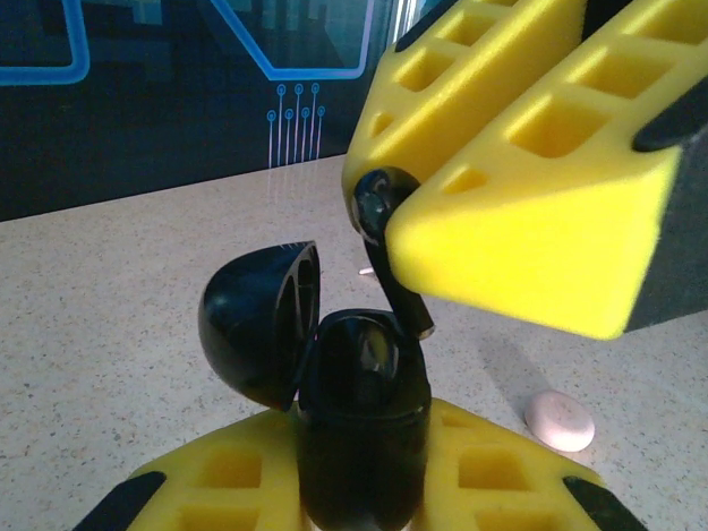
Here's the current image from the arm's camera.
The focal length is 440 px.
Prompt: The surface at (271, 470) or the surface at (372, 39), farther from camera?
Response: The surface at (372, 39).

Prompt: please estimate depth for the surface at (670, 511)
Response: 28.9 cm.

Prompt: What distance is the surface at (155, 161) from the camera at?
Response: 59.1 cm.

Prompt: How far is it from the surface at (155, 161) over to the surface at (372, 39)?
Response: 45.0 cm.

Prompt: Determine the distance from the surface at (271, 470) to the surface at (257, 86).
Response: 68.1 cm.

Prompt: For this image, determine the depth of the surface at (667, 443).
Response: 33.9 cm.

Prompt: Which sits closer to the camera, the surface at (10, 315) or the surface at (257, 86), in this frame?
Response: The surface at (10, 315).

